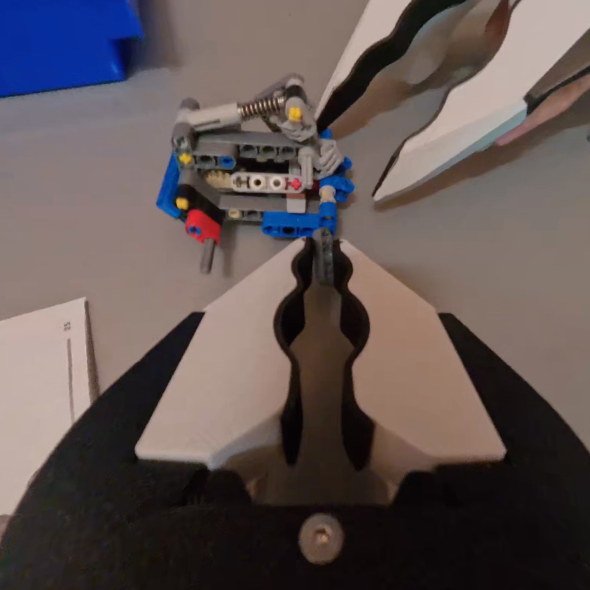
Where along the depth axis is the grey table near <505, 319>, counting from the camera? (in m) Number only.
0.161
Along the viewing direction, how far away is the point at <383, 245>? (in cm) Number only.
17.5
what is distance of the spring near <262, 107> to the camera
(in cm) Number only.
14.0
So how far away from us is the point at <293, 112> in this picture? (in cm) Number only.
13.4
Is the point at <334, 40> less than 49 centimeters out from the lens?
Yes.
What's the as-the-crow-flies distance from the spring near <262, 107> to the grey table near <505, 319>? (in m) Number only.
0.136
